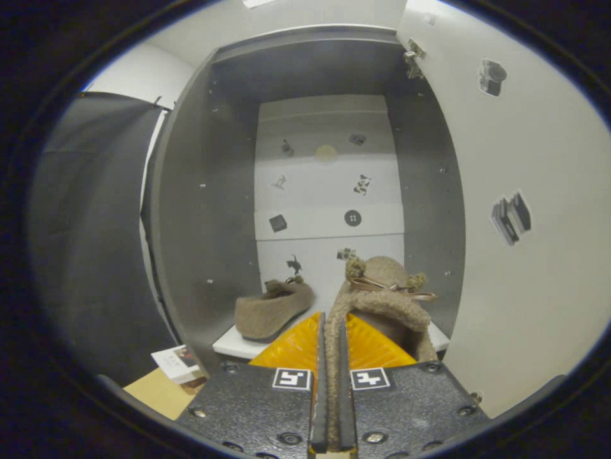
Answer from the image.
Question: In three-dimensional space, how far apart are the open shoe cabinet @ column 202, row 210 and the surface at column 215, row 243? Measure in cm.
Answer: 6.4 cm

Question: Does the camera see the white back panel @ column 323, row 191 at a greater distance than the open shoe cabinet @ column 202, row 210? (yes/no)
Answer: yes

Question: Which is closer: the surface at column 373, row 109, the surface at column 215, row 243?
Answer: the surface at column 215, row 243

